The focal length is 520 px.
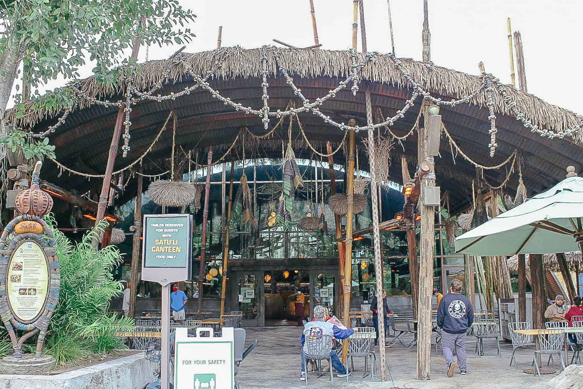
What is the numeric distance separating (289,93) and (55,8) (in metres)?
3.74

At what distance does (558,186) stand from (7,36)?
5.65m

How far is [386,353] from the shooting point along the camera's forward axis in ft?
31.3

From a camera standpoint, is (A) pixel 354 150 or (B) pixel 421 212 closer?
(B) pixel 421 212

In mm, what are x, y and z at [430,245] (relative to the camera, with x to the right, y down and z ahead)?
(1820, 667, 6879)

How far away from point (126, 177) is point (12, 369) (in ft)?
27.6

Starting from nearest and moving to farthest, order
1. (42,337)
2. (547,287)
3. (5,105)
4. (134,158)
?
(42,337), (5,105), (134,158), (547,287)

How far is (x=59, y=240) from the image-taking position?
5.69 metres

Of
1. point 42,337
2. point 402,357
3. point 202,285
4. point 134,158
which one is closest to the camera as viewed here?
point 42,337

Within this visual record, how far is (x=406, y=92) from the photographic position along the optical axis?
8.12 m

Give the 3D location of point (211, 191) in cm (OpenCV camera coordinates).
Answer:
(-237, -7, 1545)

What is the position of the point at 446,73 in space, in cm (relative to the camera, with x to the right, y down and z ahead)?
(228, -177, 778)

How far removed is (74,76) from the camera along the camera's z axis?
6.95 meters

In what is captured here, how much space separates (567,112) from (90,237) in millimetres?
7235

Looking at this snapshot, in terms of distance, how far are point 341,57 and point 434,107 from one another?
1.63m

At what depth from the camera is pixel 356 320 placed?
12.0 m

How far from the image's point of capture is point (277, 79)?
8.24 metres

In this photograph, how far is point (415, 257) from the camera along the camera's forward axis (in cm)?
1171

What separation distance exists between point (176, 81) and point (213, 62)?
77 cm

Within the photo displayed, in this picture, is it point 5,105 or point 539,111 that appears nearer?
point 5,105

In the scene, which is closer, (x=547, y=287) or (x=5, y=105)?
(x=5, y=105)

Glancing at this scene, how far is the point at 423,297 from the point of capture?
679cm

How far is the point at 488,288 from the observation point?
12990 millimetres
